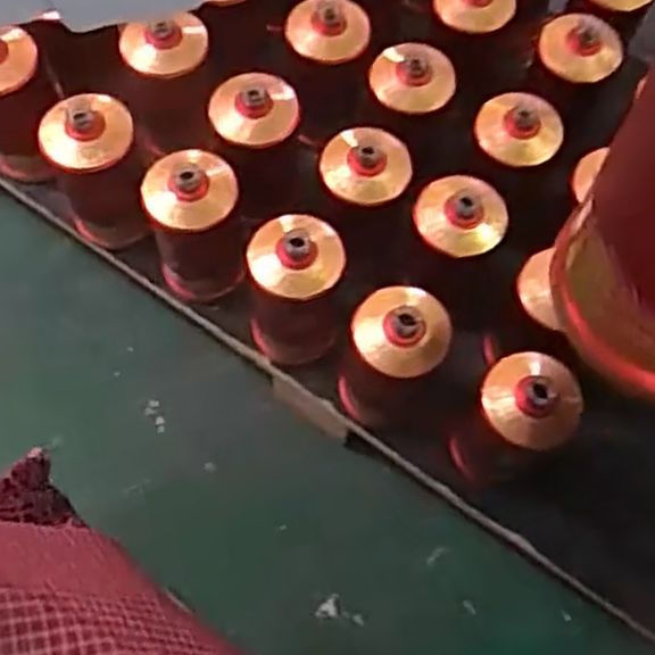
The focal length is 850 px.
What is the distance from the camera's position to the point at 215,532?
955mm

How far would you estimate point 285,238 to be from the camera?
2.509 feet

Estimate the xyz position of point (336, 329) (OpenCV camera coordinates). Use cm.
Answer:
(0.9, 0.2, 89.7)

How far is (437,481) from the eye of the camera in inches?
34.38

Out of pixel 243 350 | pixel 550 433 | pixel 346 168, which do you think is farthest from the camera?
pixel 243 350

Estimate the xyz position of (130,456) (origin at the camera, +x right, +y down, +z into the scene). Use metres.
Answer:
(-0.225, 0.147, 0.984)

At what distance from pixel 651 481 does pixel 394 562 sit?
28.8 cm

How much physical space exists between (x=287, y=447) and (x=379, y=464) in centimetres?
10.7

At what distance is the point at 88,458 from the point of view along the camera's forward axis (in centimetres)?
98.2

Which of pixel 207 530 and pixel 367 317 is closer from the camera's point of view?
pixel 367 317

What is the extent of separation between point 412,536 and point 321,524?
0.101 metres

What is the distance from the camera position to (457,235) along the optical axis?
0.793m

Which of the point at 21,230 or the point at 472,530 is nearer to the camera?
the point at 472,530

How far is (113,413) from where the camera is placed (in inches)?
39.57

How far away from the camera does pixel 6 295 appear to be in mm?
1042

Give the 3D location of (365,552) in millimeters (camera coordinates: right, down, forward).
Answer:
(42, 247, 943)

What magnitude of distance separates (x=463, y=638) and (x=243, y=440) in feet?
1.066

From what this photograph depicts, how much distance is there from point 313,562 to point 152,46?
1.884 feet

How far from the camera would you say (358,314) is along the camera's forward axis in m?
0.762

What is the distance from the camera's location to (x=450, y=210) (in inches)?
31.62

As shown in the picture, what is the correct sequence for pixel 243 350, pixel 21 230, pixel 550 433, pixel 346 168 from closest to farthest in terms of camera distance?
pixel 550 433
pixel 346 168
pixel 243 350
pixel 21 230

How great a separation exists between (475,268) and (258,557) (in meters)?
0.402
